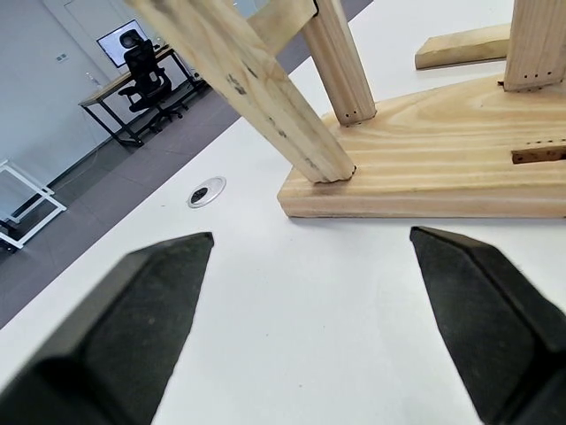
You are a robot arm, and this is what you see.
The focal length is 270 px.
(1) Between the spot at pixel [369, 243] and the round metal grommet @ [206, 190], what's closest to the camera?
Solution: The spot at pixel [369, 243] is closest.
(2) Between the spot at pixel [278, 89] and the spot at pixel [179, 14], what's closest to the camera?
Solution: The spot at pixel [179, 14] is closest.
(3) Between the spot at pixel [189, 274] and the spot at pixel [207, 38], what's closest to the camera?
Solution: The spot at pixel [189, 274] is closest.
